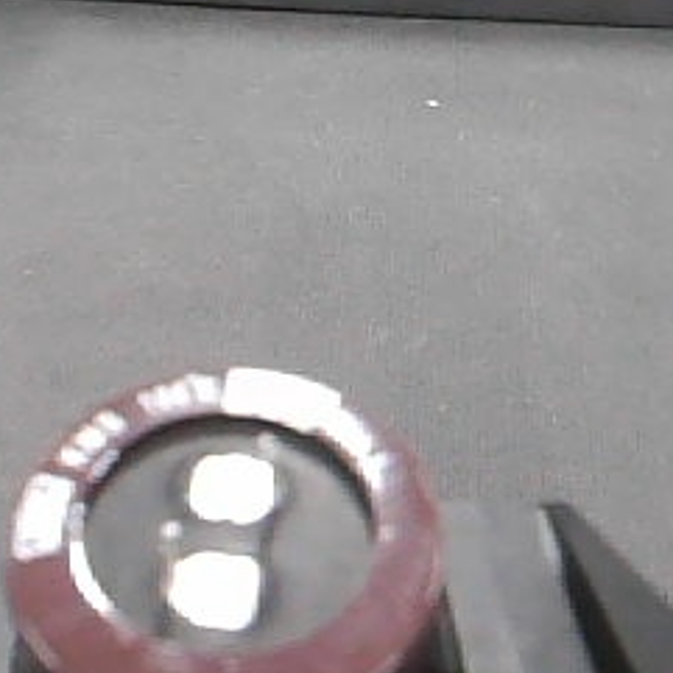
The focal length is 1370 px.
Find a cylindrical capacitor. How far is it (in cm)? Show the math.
Location: (224, 545)
Edges: (26, 656), (428, 656)
Size in the image = 428 - 26 = 402 px
True size: about 2.7 cm
Depth = focal length * true size / size in the image = 1370 * 2.7 / 402 = 9.2 cm
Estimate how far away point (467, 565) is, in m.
0.10
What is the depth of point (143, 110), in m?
0.77
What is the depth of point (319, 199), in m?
0.69
